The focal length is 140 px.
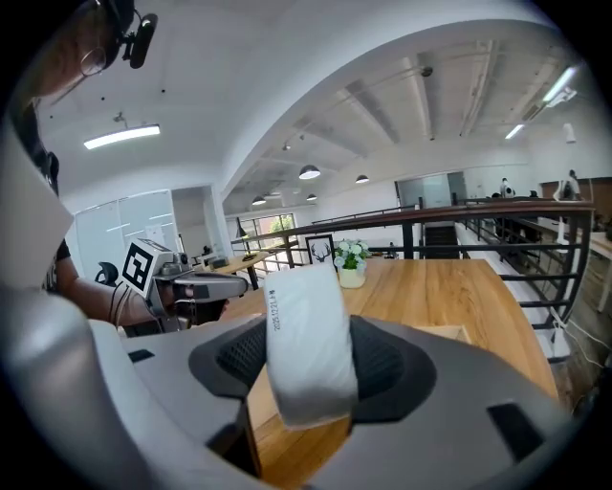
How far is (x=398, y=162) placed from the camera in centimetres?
452.3

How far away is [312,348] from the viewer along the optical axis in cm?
7.6

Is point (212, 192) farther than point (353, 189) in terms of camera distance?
No

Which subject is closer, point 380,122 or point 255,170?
point 380,122

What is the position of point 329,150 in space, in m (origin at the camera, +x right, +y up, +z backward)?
(0.762, 3.260, -4.555)

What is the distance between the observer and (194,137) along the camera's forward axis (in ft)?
7.456

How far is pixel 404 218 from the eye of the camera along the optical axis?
76.0cm

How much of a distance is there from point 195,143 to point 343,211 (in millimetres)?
6011

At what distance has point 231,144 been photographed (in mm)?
2189

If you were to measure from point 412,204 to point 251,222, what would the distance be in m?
6.515

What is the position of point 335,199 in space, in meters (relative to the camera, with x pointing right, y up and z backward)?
(1.312, 2.098, -6.696)

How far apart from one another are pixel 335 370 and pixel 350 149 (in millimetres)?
6034

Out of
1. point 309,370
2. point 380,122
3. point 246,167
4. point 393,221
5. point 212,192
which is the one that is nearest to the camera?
point 309,370

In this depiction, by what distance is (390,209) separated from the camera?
516.6cm

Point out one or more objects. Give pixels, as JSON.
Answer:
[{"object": "holder", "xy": [449, 332]}]

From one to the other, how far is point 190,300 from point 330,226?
1090 millimetres

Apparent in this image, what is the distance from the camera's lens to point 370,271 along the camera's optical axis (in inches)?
25.77

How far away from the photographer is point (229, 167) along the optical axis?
239.3 centimetres
